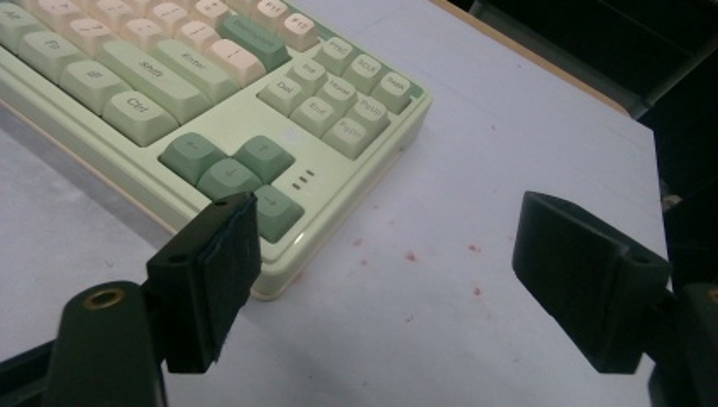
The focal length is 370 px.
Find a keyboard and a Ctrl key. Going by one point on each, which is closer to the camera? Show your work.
Keyboard: at (210, 99), depth ≈ 16.5 cm
Ctrl key: at (132, 114), depth ≈ 14.2 cm
Depths: 14.2 < 16.5
Closer to the camera: Ctrl key
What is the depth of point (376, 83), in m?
0.203
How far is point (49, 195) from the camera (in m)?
0.141
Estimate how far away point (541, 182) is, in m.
0.260
